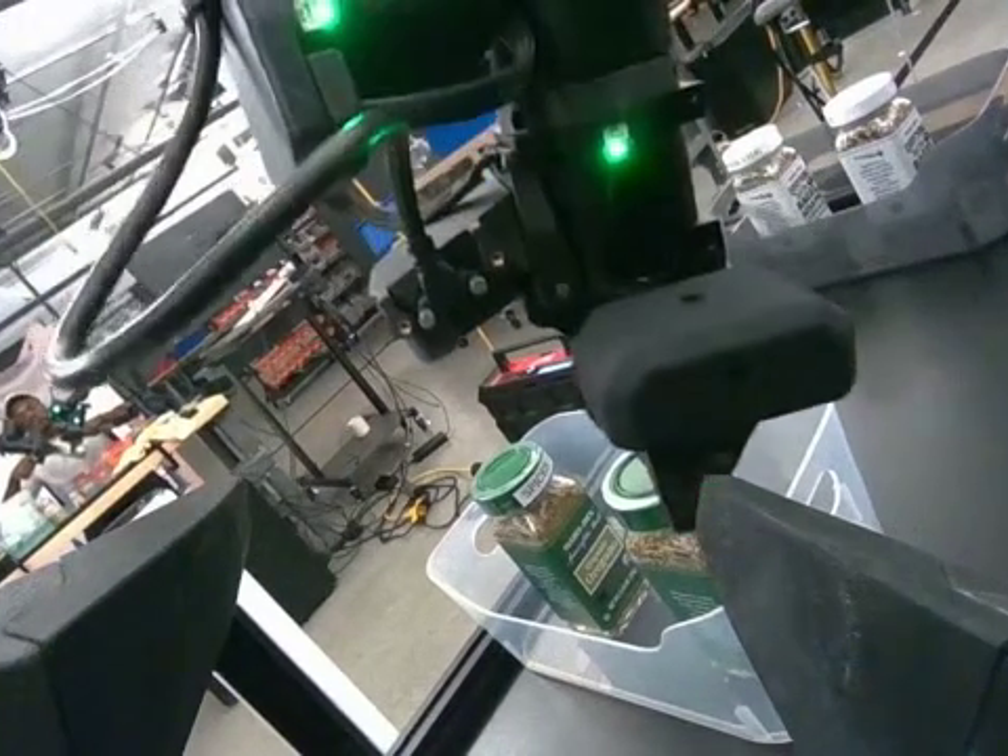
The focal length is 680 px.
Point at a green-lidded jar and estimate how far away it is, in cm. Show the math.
Location: (557, 534)
Opposite edges: (493, 457), (629, 620)
Apparent size = √((629 - 493)² + (620 - 457)²) = 212 px
Physical size ≈ 11.3 cm
Distance = focal length · physical size / apparent size = 680 · 11.3 / 212 = 36.2 cm
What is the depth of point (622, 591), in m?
0.360
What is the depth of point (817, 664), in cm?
8.0
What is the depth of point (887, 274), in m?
0.481
